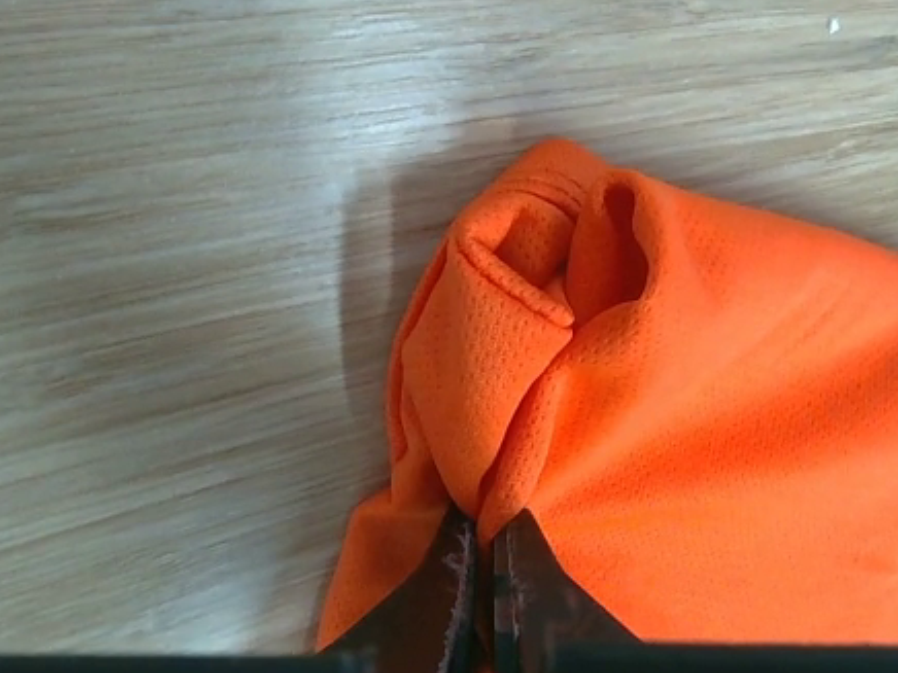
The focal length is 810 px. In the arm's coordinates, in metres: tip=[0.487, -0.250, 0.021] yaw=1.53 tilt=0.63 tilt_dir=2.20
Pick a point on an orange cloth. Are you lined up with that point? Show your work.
Orange cloth: at (769, 429)
Where the gripper would land if lowered straight down: (479, 499)
Error right in the picture ≈ 0.058 m
Error up in the picture ≈ 0.006 m
Picture right, in the arm's axes = (cos(yaw), sin(yaw)) = (cos(1.53), sin(1.53)) = (0.041, 0.999)
Picture up, in the arm's axes = (-sin(yaw), cos(yaw)) = (-0.999, 0.041)
Move = error right · picture right + error up · picture up = 0.058 · (0.041, 0.999) + 0.006 · (-0.999, 0.041) = (-0.004, 0.058) m
Goal = tip + move = (0.487, -0.250) + (-0.004, 0.058) = (0.483, -0.192) m
Distance to move = √((-0.004)² + 0.058²) = 0.058 m
Lined up (within 0.02 m)? 0.058 ≥ 0.02, so no
